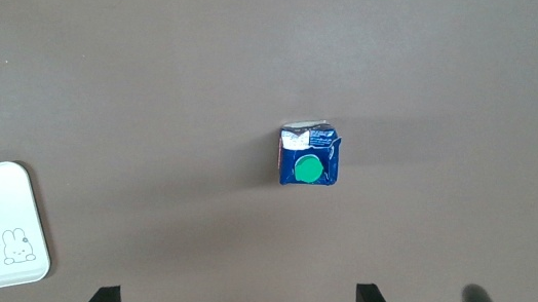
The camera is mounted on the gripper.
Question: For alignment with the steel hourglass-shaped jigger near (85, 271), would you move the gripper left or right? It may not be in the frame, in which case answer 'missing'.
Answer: missing

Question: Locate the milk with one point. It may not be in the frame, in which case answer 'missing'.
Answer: (309, 157)

